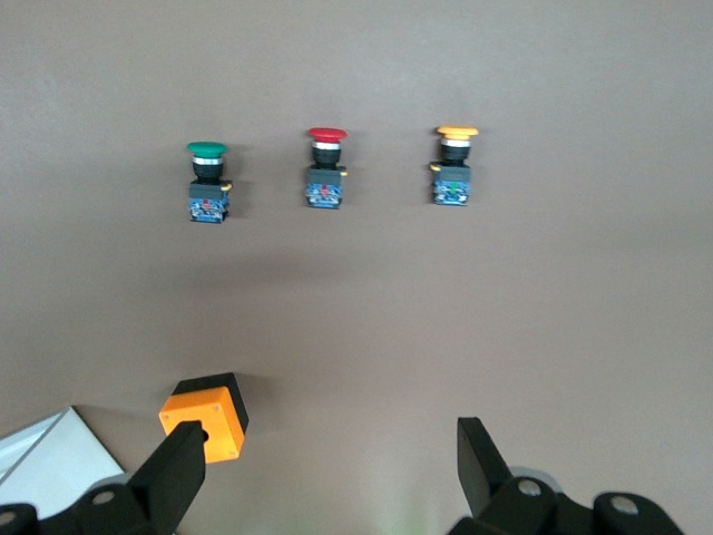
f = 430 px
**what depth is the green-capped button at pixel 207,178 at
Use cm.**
42.7 centimeters.

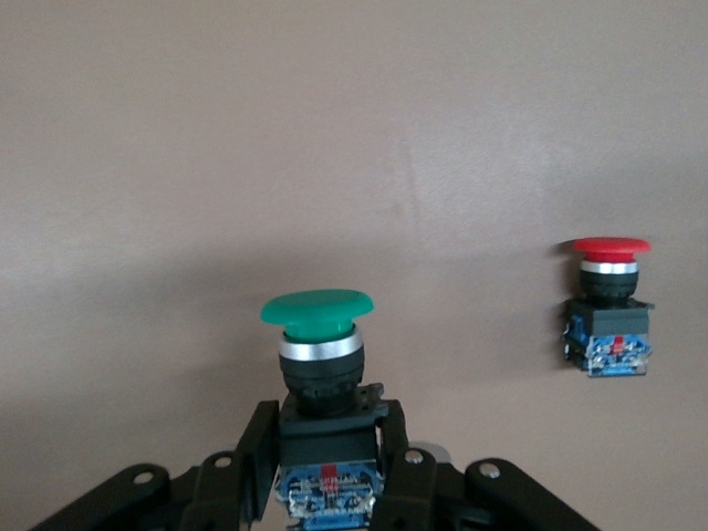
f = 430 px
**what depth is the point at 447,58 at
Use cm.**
24.6 centimeters.

